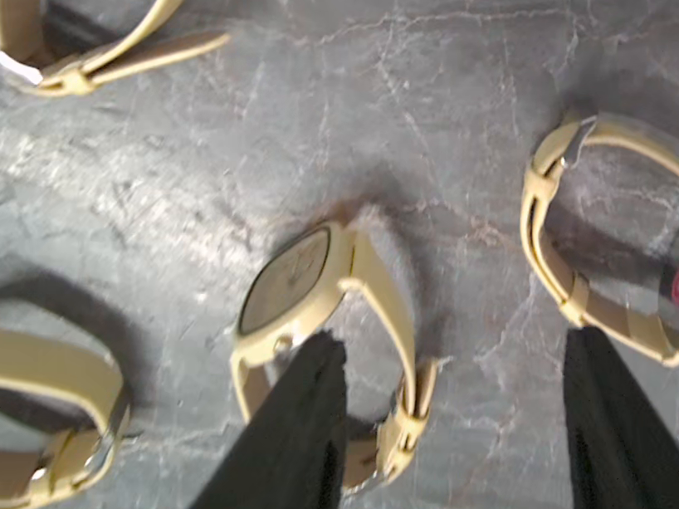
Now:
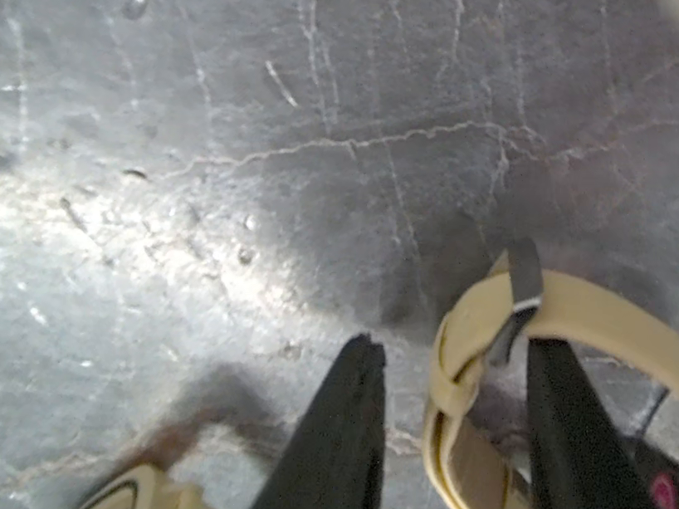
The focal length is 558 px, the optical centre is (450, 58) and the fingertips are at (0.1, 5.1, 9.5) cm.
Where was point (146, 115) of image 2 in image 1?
out of view
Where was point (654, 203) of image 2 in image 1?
[673, 78]
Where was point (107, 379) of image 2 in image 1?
[310, 161]
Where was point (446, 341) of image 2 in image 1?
[537, 153]
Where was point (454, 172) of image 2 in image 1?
[543, 42]
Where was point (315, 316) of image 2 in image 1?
[444, 133]
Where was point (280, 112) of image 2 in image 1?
out of view
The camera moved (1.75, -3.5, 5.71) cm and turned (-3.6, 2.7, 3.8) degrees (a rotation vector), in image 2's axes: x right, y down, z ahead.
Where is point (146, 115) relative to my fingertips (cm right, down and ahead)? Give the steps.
In image 1: out of view, so can't triangulate
Estimated depth ≈ 9.3 cm
Right of the camera = (x − centre x) × depth / focal length = (146 − 450) × 9.3 / 558 = -5.1 cm
Down from the camera = (y − centre y) × depth / focal length = (115 − 58) × 9.3 / 558 = 1.0 cm
From the fingertips = (right, down, depth) − fingertips = (-5.1, 1.0, 9.3) − (0.1, 5.1, 9.5) = (-5.2, -4.1, -0.2) cm
Between the fingers? no
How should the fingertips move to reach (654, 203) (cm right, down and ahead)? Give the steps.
In image 1: (673, 78)
Lens distortion: small
Without the rotation = (673, 78) rotated by (3.6, -2.7, -3.8) degrees = (643, 29)
Shift in y = 29 − 203 = -174 px
Pixels from centre = 29 − 58 = -29 px
Depth = (focal length × move down − pixels from centre × move ahead) / shift = (558 × (-3.5) − (-29) × 5.71) / (-174) = (-1953 − (-165.59)) / (-174) = -1787.41 / (-174) = 10.3 cm
Right of the camera ≈ 3.7 cm
Down from the camera ≈ 2.5 cm
From the fingertips = (right, down, depth) − fingertips = (3.7, 2.5, 10.3) − (0.1, 5.1, 9.5) = (3.6, -2.6, 0.8) cm
Between the fingers? no
